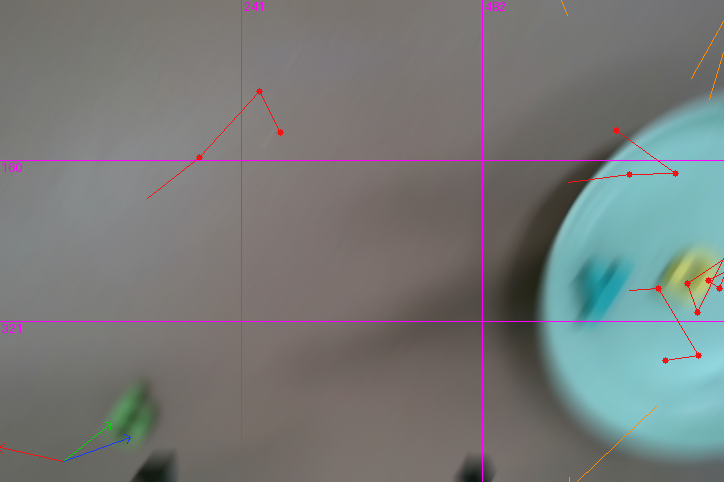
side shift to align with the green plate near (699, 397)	right 228 millimeters
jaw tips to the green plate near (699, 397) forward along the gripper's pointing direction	130 millimeters
